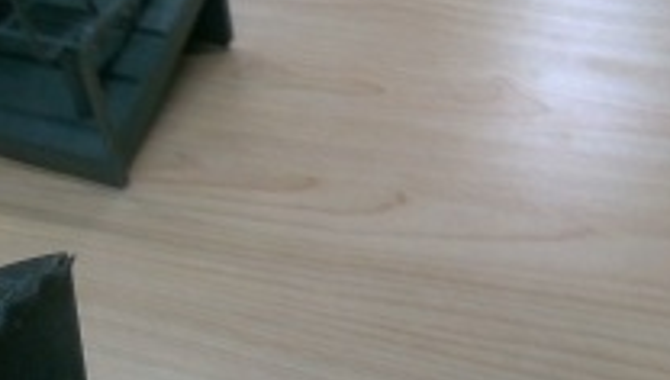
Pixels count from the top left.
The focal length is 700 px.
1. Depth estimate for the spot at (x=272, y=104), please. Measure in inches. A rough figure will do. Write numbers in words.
eleven inches
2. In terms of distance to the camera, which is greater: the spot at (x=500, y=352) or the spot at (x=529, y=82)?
the spot at (x=529, y=82)
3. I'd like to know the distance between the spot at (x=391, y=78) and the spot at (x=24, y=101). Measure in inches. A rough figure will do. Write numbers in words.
six inches
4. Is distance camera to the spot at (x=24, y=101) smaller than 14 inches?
yes
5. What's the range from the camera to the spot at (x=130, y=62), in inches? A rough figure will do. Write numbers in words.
eleven inches
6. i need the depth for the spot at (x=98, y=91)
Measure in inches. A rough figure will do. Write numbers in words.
ten inches
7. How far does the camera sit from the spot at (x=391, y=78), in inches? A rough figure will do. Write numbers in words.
twelve inches
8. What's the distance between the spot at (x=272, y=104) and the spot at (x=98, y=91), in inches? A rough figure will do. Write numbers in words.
three inches
